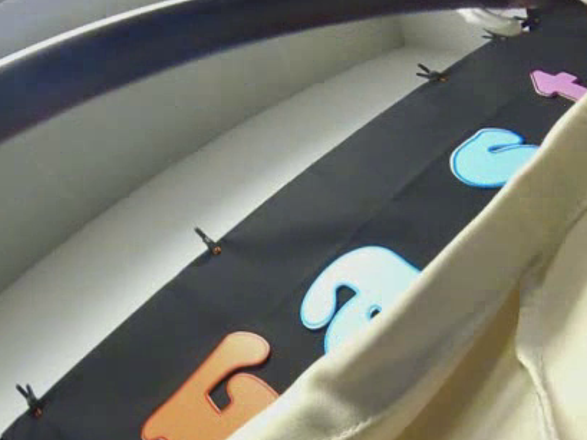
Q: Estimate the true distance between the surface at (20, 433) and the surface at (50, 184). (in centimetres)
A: 124.2 cm.
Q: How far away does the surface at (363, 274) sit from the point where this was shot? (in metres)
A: 0.839 m.
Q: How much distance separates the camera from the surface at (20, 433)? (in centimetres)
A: 87.6 cm.
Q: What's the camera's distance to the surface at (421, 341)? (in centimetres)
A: 15.6 cm.
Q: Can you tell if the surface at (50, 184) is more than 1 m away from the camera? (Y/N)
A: Y.
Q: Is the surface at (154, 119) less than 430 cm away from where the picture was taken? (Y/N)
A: Y.
